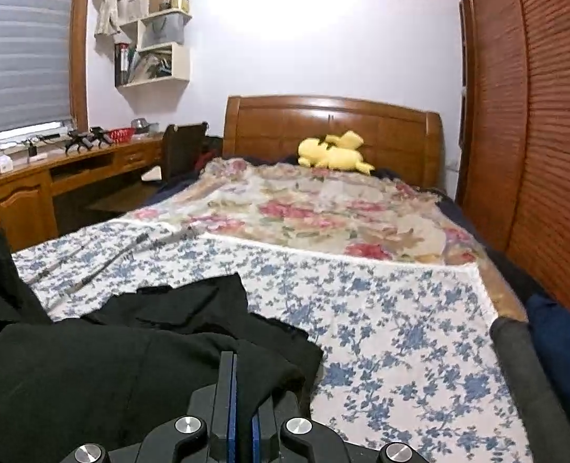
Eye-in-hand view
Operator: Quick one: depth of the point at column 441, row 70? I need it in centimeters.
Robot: 176.5 centimeters
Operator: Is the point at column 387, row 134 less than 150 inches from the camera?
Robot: yes
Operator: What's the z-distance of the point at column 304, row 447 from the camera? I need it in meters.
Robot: 0.070 meters
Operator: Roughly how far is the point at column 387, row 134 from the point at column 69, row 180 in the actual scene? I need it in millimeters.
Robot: 1870 millimeters
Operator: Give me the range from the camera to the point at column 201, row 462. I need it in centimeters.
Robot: 6.4 centimeters
